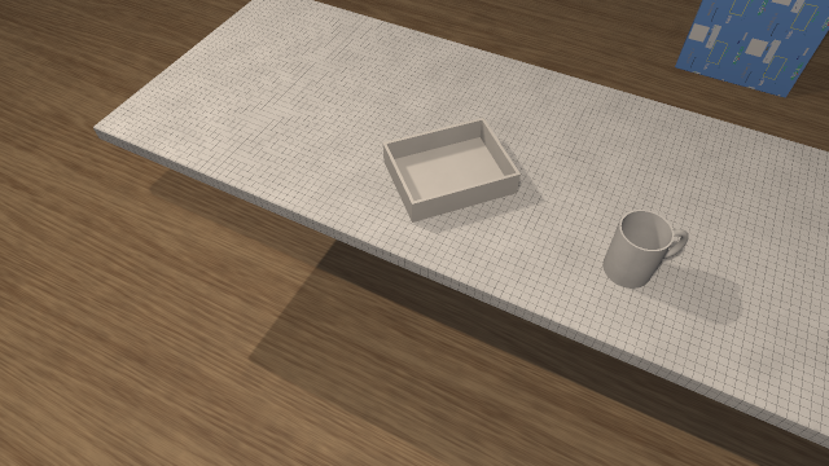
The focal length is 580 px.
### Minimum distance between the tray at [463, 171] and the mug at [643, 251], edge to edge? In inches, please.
about 6.7 inches

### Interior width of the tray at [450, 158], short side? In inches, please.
about 5.1 inches

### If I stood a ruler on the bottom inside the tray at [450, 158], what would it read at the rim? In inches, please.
about 1.5 inches

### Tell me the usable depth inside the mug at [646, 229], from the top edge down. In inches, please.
about 3.4 inches

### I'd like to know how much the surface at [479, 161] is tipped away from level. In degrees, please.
about 0°

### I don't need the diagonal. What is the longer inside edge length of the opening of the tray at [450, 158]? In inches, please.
about 6.6 inches

